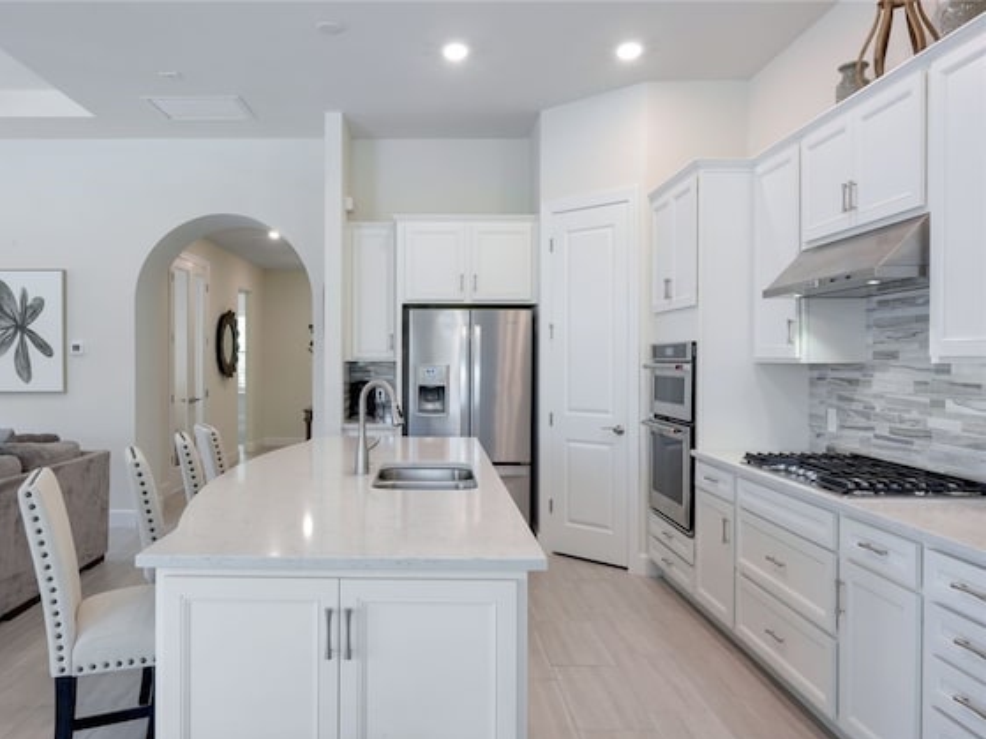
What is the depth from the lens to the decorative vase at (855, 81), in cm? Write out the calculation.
Edges: (867, 61), (836, 102)
Actual span parallel to the image plane ≈ 21.2 cm
Span in the image = √((867 − 836)² + (102 − 61)²) = 51 px
Focal length ≈ 630 px
Depth = focal length × actual span / span in the image = 630 × 21.2 / 51 = 261.9 cm
